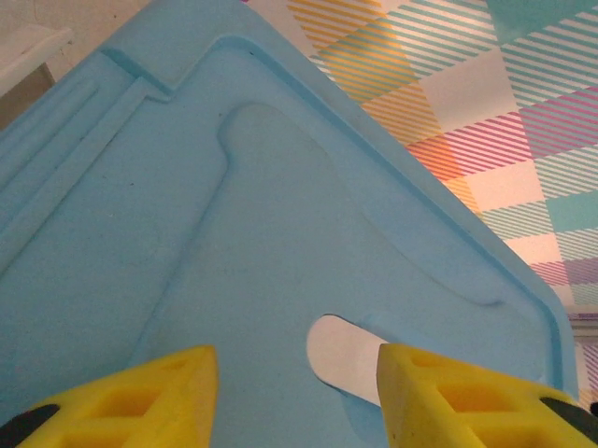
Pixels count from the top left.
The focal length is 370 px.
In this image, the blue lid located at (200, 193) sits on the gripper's left.
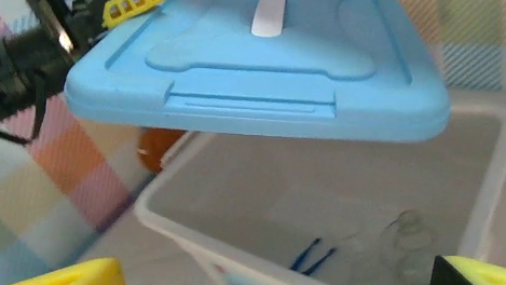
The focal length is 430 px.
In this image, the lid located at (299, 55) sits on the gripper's right.
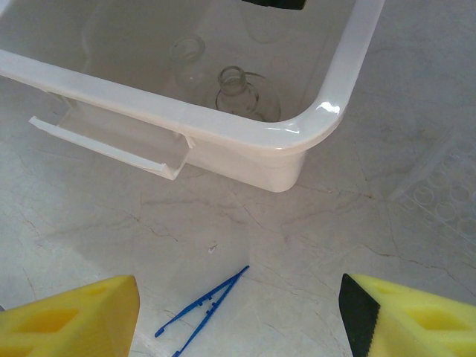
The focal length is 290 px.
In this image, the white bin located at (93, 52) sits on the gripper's left.
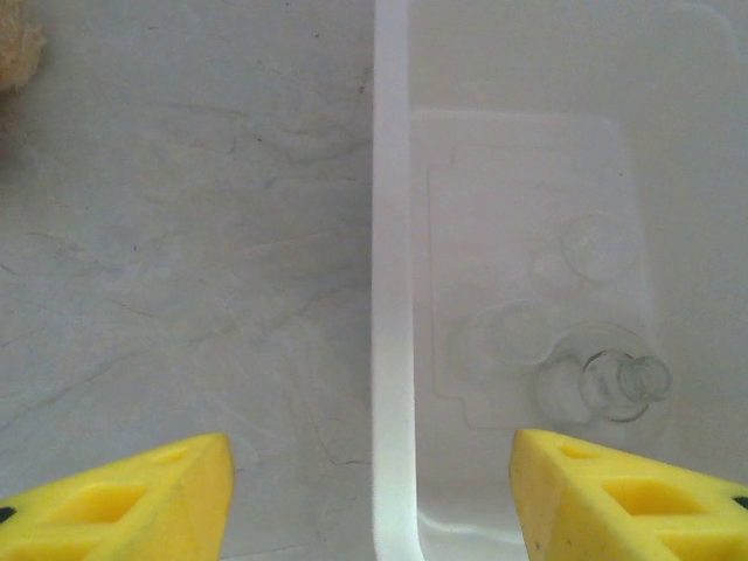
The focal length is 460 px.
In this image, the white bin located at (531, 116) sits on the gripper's right.
